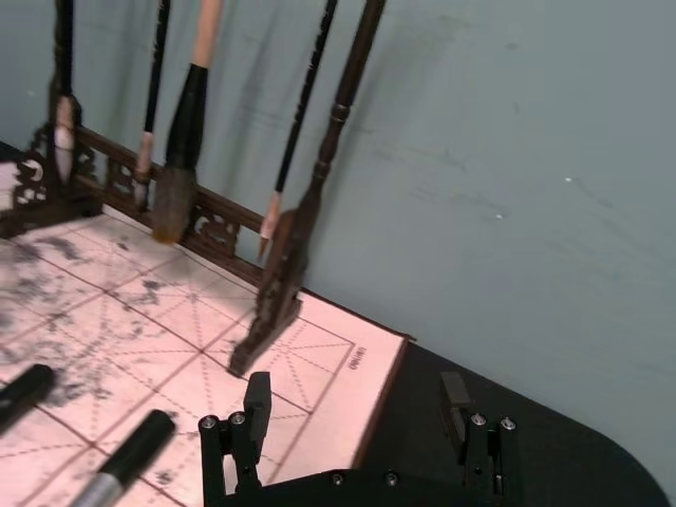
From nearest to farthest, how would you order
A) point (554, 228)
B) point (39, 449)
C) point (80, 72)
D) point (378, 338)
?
point (39, 449)
point (554, 228)
point (378, 338)
point (80, 72)

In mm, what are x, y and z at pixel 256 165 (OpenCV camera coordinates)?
(-83, -92, 434)

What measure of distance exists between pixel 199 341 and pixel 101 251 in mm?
146

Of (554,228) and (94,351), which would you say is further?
(554,228)

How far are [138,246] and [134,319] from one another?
0.111 m

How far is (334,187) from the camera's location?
0.415 m

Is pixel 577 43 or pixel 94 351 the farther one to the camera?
pixel 577 43

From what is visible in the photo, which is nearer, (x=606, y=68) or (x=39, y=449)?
(x=39, y=449)

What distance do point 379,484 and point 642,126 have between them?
0.347 meters

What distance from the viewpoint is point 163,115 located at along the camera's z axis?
1.472ft

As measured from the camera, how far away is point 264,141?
0.422 meters

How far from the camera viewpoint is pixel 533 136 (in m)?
0.343

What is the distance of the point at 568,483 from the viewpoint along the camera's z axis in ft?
1.027

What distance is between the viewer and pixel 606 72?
0.313m

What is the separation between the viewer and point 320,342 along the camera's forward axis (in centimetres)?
37.8

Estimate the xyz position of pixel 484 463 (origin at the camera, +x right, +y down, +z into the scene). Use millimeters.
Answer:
(44, 62, 122)

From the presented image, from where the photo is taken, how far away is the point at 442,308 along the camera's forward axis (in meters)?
0.421

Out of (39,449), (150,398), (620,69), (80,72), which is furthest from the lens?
(80,72)

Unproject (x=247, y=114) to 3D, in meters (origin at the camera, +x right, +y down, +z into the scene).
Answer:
(-0.088, -0.140, 0.418)

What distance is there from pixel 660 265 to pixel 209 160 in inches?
17.14

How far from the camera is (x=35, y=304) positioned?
310 millimetres

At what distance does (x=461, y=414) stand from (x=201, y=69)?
26.0cm

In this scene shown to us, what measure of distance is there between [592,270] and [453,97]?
194mm
